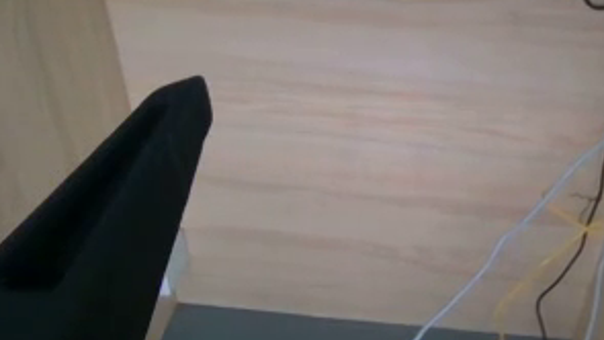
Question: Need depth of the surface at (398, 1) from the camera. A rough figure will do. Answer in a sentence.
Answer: The depth is 80 centimetres.

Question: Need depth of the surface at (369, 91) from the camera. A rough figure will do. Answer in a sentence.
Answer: The depth is 89 centimetres.

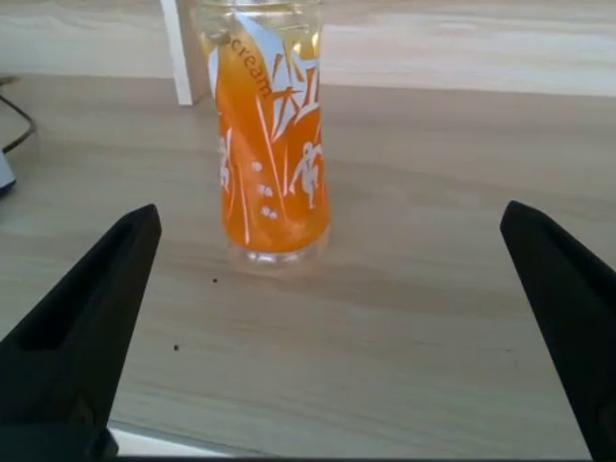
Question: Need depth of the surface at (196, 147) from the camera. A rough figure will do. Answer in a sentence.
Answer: The depth is 45 centimetres.

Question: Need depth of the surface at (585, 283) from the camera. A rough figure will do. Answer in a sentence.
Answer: The depth is 9 centimetres.

